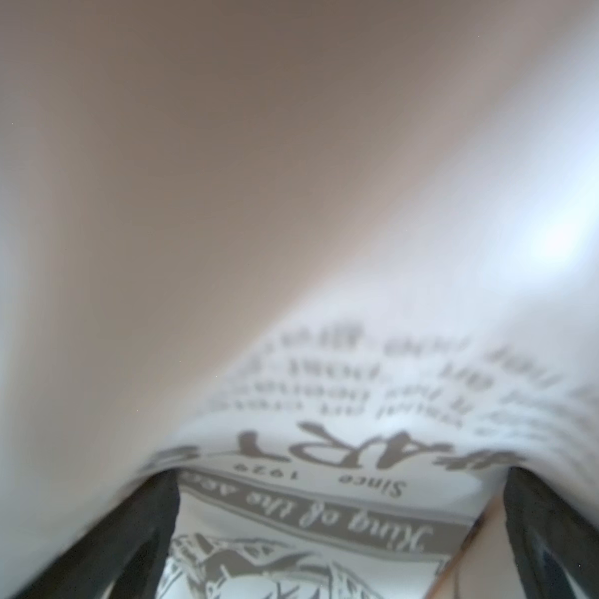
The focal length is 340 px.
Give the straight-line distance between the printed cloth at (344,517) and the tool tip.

1.5 centimeters

